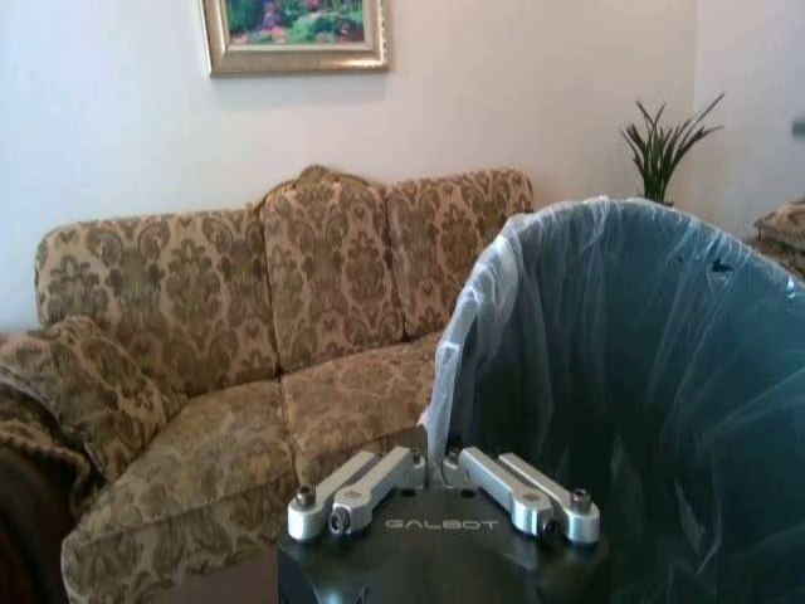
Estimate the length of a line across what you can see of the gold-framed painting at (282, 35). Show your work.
True span ≈ 77.8 cm
Opposite edges: (206, 38), (386, 32)
Apparent span = sqrt((386 - 206)^2 + (38 - 32)^2) = 180 px
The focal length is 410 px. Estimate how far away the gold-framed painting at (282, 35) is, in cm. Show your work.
Distance from the camera = focal length * true span / apparent span = 410 * 77.8 / 180 = 177.2 cm
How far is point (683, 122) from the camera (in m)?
2.691
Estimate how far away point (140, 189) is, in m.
1.662
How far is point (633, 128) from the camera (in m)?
2.342
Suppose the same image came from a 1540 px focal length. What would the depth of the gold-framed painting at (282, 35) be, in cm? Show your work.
Distance from the camera = focal length * true span / apparent span = 1540 * 77.8 / 180 = 665.6 cm
